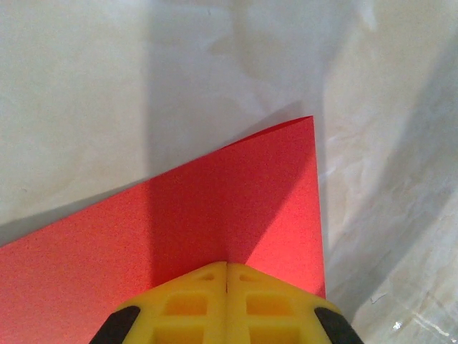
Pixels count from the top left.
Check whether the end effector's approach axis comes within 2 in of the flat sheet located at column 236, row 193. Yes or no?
Yes.
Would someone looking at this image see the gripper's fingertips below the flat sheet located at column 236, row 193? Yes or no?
Yes.
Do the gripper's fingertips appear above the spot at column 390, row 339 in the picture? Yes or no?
Yes.
